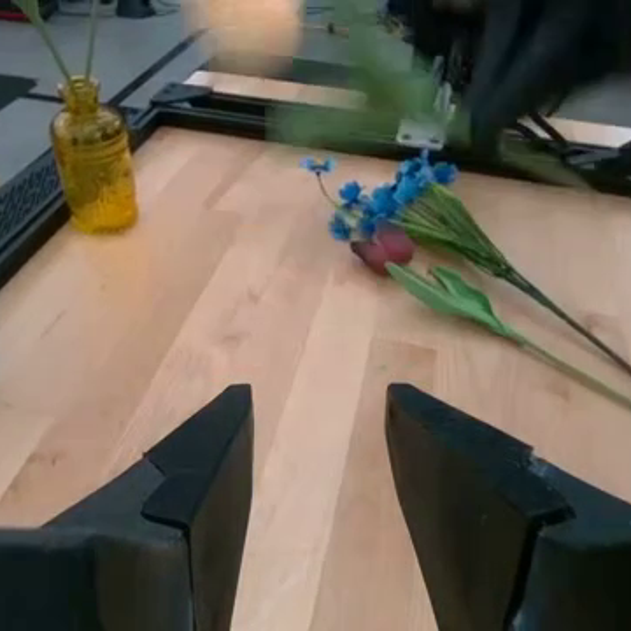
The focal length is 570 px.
1. how far is the red tulip located at (386, 249) in front of gripper along the direction its pointing
Looking down the gripper's axis, the fingertips are behind the red tulip located at (386, 249) by 0.37 m.
2. Left or right of the claw is the red tulip located at (386, 249)?
To bring the tool in line with the red tulip located at (386, 249), nudge it right.
